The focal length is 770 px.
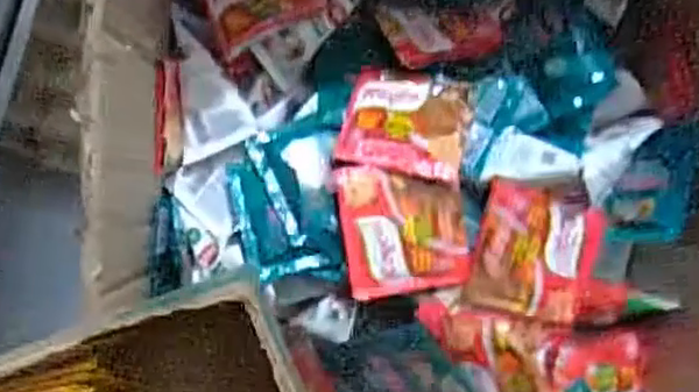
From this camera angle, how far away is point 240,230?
50.2 cm

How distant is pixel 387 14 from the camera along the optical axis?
52.0 centimetres

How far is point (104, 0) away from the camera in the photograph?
37.3 centimetres

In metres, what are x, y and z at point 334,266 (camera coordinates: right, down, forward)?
(-0.010, 0.045, 0.495)

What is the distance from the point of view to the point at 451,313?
49.6 centimetres

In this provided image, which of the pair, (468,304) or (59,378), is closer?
(59,378)

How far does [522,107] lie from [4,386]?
0.36 meters

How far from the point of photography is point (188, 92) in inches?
19.99

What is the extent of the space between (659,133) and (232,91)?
0.917 ft

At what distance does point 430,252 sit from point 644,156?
159 millimetres

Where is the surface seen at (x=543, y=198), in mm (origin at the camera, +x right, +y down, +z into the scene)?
(120, 1, 495)

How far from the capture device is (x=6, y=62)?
558 mm

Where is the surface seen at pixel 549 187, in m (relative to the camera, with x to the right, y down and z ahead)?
(0.122, -0.005, 0.491)

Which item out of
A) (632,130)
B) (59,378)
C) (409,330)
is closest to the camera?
(59,378)

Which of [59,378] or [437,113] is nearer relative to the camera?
[59,378]

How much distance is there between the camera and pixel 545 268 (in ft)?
1.65

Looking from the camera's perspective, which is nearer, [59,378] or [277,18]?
[59,378]

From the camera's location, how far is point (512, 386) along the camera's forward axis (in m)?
0.48

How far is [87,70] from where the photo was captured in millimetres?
368

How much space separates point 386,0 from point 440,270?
0.608 feet

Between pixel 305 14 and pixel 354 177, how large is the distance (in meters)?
0.12

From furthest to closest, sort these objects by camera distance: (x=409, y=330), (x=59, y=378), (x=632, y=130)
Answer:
1. (x=632, y=130)
2. (x=409, y=330)
3. (x=59, y=378)

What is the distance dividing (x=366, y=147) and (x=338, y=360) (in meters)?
0.13
